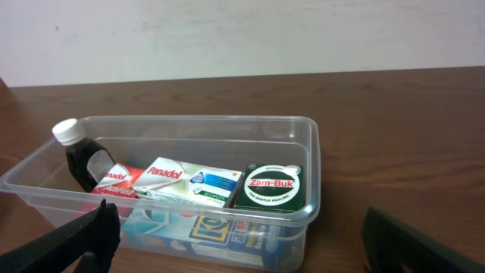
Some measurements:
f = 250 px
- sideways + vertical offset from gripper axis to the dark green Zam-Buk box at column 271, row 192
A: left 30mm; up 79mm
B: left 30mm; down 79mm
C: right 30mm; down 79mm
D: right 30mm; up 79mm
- C
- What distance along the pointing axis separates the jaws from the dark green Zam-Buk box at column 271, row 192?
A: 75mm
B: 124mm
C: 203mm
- B
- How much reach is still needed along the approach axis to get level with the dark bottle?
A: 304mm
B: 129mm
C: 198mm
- C
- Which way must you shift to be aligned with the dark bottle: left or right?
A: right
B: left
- B
